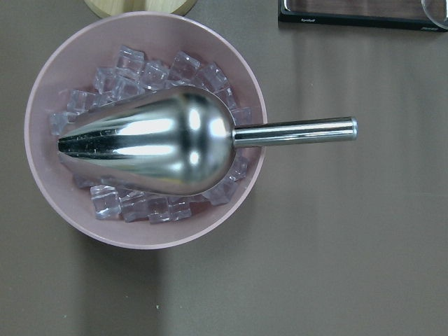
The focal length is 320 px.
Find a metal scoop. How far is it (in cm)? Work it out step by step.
Position in the image: (169, 141)
Edge pixels: (196, 88), (217, 181)
Apparent size = √((217 - 196)² + (181 - 88)²) = 95 px
Actual size ≈ 7.8 cm
Depth = focal length · actual size / apparent size = 320 · 7.8 / 95 = 26.3 cm
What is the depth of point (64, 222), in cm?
35.6
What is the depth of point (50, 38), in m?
0.369
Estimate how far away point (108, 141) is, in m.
0.267
